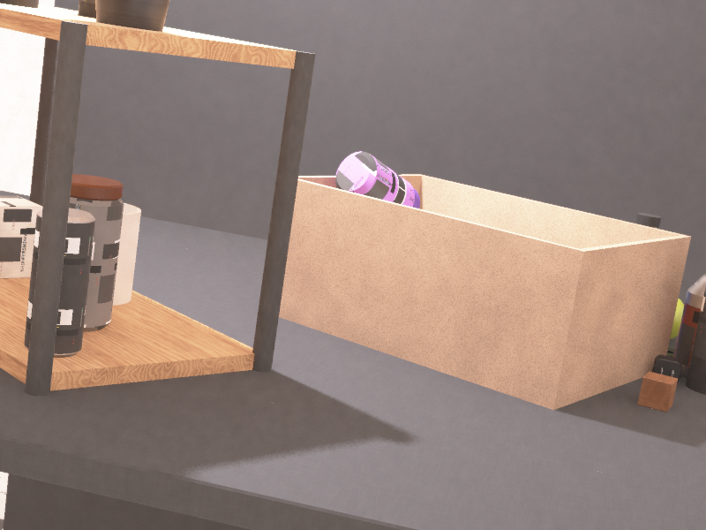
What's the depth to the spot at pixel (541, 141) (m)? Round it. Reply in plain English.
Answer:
2.0m.
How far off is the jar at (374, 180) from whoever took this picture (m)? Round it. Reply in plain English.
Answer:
Depth: 1.4m.
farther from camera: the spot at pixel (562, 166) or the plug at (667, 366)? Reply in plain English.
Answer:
Looks like the spot at pixel (562, 166).
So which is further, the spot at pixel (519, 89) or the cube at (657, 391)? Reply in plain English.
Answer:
The farther one is the spot at pixel (519, 89).
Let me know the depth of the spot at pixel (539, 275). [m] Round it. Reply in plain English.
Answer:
Estimated at 1.2m.
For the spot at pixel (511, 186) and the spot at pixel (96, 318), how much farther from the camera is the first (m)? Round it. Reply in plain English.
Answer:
Roughly 0.8m.
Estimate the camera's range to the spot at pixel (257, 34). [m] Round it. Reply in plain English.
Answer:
Somewhere near 2.1m.
